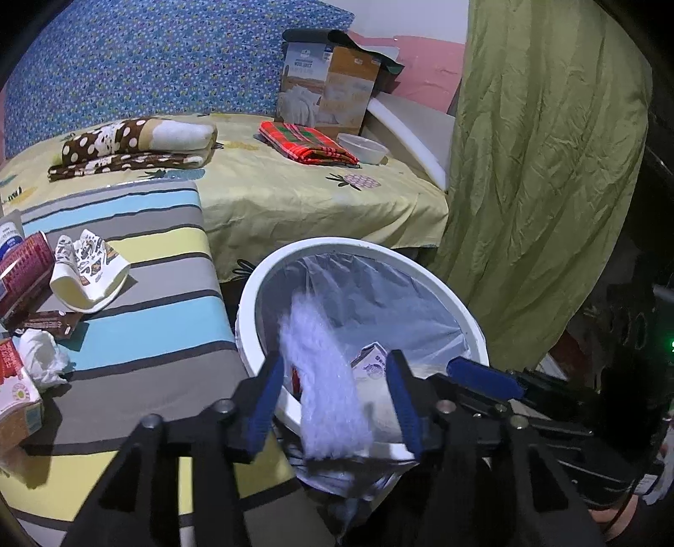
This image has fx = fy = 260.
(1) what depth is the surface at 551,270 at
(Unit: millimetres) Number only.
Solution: 688
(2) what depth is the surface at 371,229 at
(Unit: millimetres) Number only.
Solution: 711
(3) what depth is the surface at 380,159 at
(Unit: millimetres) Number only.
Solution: 1020
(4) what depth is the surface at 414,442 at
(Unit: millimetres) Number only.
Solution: 70
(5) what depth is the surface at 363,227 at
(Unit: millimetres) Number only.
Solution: 689
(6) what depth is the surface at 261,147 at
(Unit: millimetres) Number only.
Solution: 752
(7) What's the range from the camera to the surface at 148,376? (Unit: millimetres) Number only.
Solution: 129
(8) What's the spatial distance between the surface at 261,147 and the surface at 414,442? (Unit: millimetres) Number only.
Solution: 901
